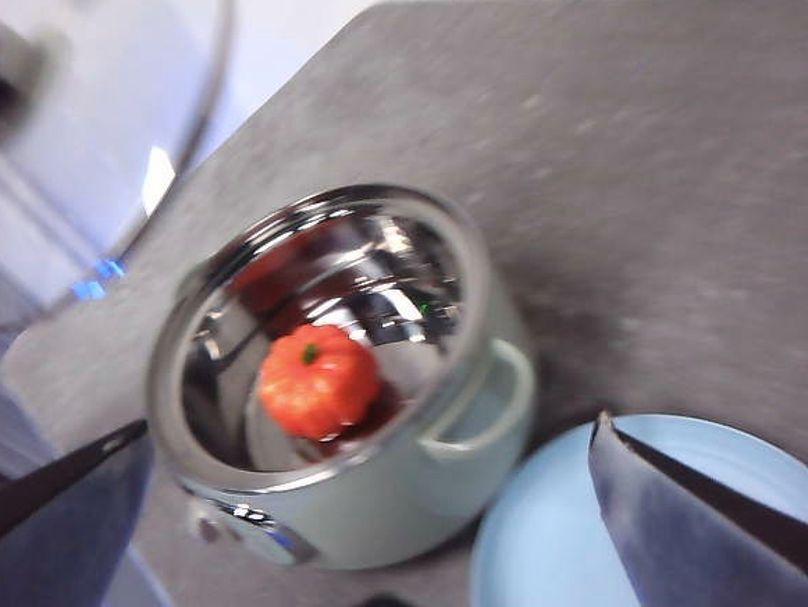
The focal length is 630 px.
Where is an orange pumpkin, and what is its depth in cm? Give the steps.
Position in the image: (319, 380)
Edge pixels: (270, 346), (363, 419)
Apparent size = √((363 - 270)² + (419 - 346)²) = 118 px
Physical size ≈ 8.0 cm
Depth = focal length × physical size / apparent size = 630 × 8.0 / 118 = 42.7 cm
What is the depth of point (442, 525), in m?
0.369
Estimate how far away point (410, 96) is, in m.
0.744
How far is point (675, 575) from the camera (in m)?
0.100
